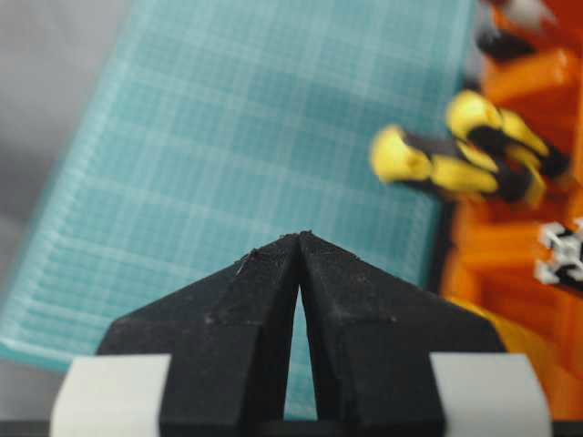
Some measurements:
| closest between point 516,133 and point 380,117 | point 516,133 |
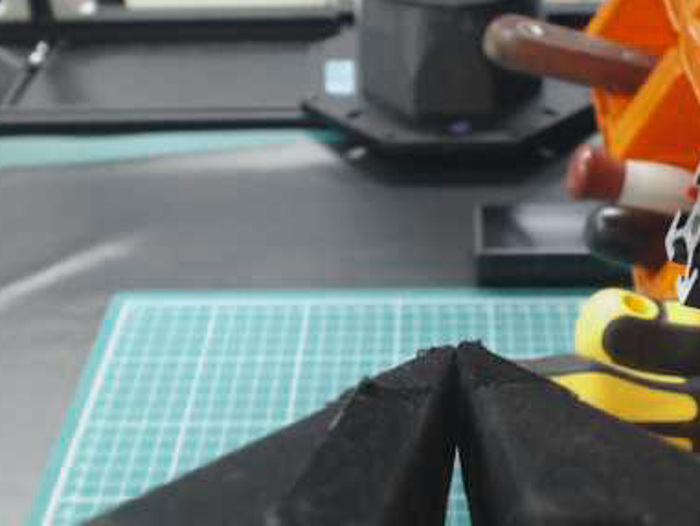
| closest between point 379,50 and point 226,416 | point 226,416 |
